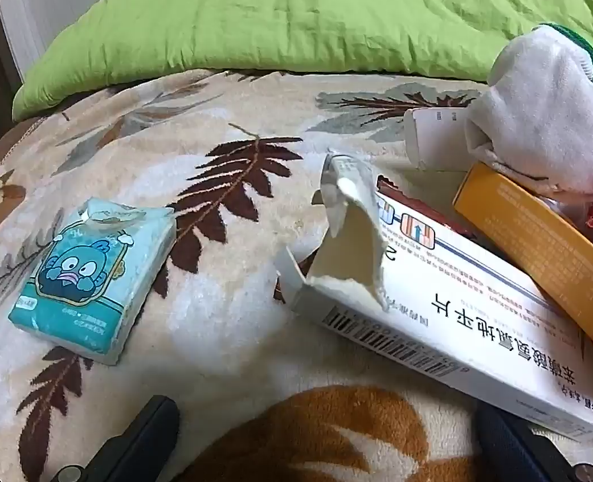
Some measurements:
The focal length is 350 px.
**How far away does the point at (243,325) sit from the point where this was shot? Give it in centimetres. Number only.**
12.6

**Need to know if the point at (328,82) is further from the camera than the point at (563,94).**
Yes

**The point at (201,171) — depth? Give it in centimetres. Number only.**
20.7

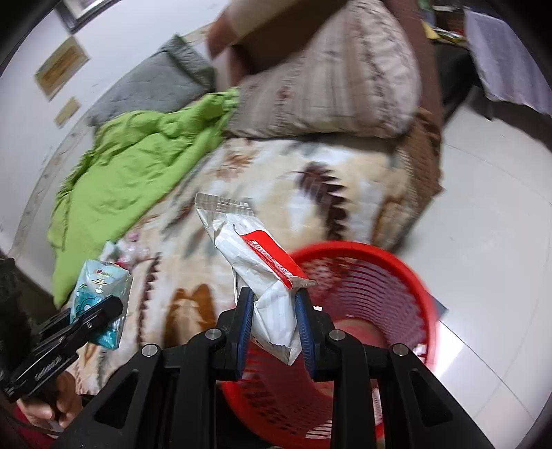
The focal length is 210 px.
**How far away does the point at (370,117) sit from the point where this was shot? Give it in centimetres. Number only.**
25.0

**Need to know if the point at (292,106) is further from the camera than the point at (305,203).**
Yes

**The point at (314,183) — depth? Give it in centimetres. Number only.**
30.9

